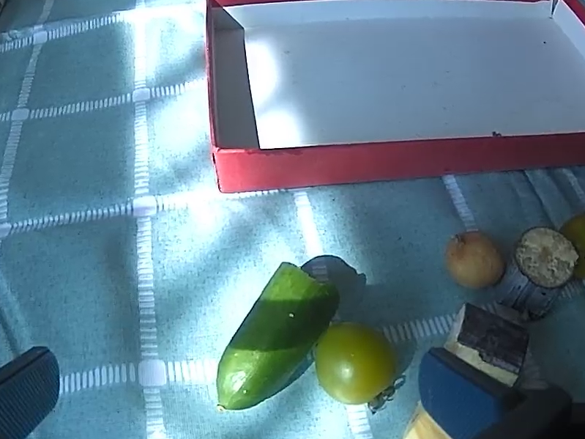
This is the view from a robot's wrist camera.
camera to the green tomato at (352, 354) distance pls The camera is separated from the green tomato at (352, 354) by 217 mm.
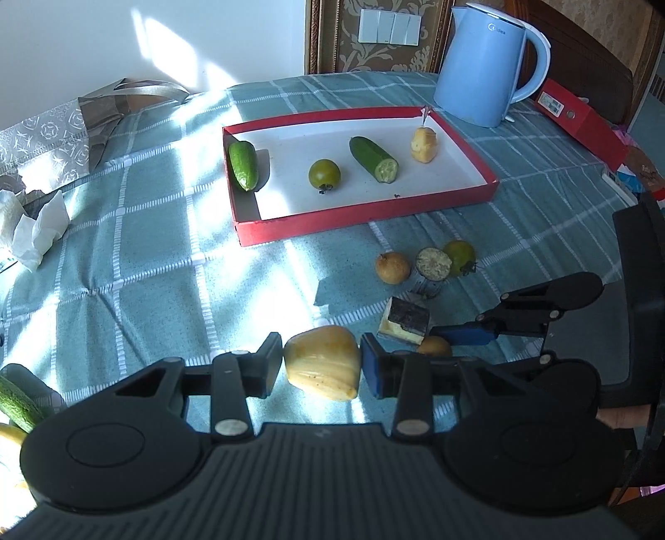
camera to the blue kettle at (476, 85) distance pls The camera is separated from the blue kettle at (476, 85) by 436 mm.
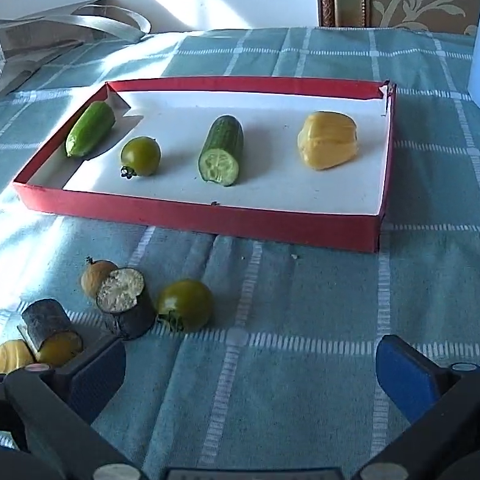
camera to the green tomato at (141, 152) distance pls The camera is separated from the green tomato at (141, 152) by 377 mm.
